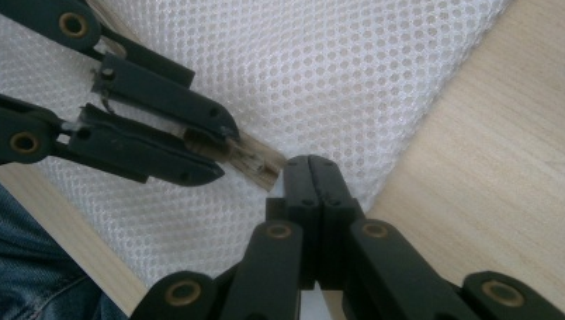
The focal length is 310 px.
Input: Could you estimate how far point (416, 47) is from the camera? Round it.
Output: 11 centimetres
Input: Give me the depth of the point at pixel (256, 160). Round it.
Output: 11 centimetres
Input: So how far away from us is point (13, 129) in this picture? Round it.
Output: 7 centimetres
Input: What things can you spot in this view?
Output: Black grippers, white mesh fabric, a light wooden tabletop, blue denim
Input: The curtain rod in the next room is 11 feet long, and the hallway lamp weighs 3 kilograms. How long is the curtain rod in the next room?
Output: The curtain rod in the next room is 11 feet long.
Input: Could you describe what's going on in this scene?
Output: Two dark grippers with jointed fingers meet over a piece of white mesh material lying on a pale wooden surface. One comes in from the left and the other from the bottom of the view. Some blue denim shows in the lower left corner.
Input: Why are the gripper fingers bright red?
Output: They aren't red; they're black.
